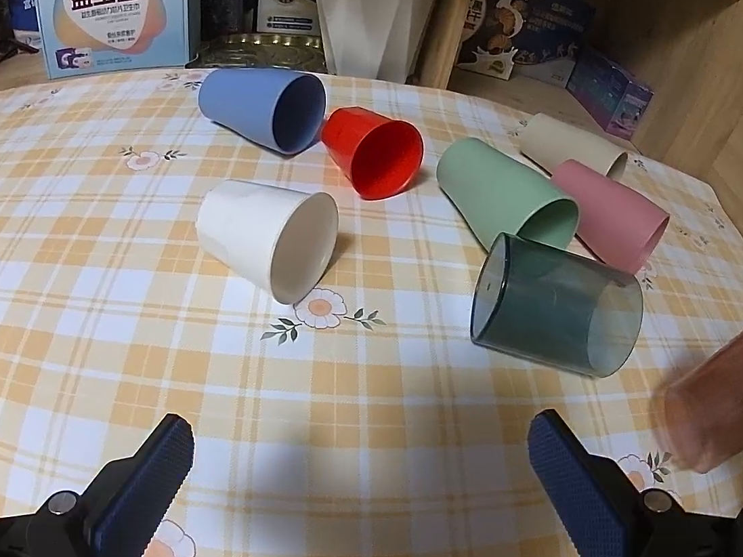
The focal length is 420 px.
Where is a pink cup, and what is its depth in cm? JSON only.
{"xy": [622, 225], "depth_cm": 27.8}
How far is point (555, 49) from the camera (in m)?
0.655
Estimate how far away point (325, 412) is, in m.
0.205
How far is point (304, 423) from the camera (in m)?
0.199
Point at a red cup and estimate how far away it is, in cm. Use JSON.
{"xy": [378, 152], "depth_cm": 32.5}
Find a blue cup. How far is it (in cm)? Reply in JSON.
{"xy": [272, 106], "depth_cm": 28.9}
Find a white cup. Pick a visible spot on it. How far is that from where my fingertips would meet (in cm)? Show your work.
Where the fingertips would meet: pixel (357, 404), depth ≈ 13.1 cm
White cup: pixel (276, 238), depth ≈ 19.9 cm
Forward = object depth − fingertip depth = 19.9 − 13.1 = 6.8 cm
Right of the fingertips ≈ -3.9 cm
Down from the fingertips ≈ -6.2 cm
Straight-line distance = √(forward² + right² + down²) = √(6.8² + (-3.9)² + (-6.2)²) = 10.0 cm
